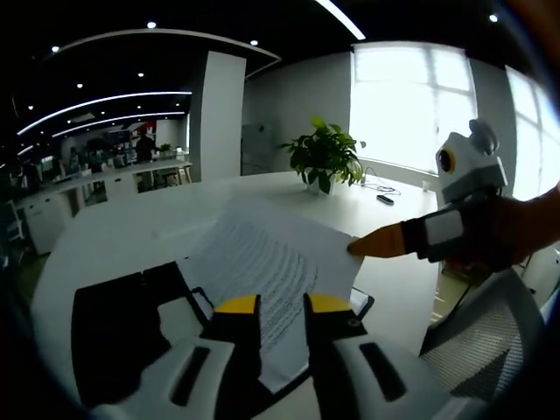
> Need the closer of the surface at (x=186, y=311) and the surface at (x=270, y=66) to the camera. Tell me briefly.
That's the surface at (x=186, y=311).
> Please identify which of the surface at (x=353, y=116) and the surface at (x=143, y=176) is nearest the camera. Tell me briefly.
The surface at (x=353, y=116), it seems.
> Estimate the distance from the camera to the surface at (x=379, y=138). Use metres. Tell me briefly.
That's 1.99 m.
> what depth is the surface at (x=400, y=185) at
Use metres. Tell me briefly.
I'd estimate 1.41 m.
